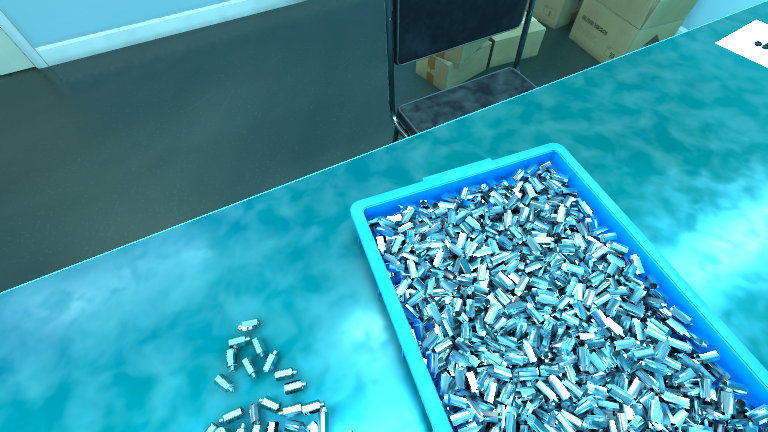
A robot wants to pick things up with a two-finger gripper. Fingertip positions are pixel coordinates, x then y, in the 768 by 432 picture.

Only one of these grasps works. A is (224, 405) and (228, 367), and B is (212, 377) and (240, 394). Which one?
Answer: B

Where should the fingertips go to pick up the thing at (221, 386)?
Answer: [[213, 376], [241, 393]]

